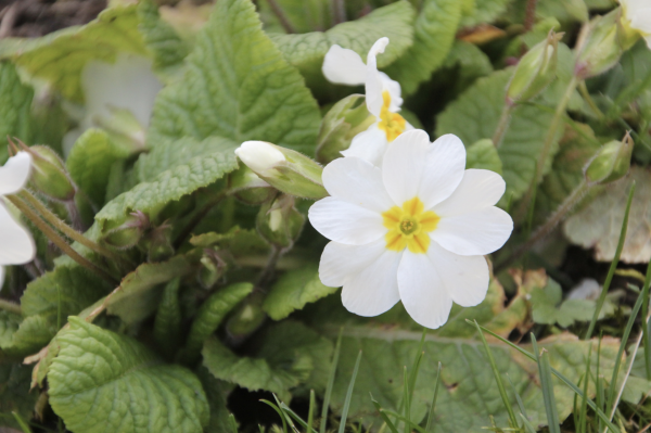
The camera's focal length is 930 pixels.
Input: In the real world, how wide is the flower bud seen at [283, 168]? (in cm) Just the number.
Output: 0.6
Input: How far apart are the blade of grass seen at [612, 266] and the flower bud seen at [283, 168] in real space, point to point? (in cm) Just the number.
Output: 5.9
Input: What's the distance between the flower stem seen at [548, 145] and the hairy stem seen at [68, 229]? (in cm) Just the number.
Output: 9.1
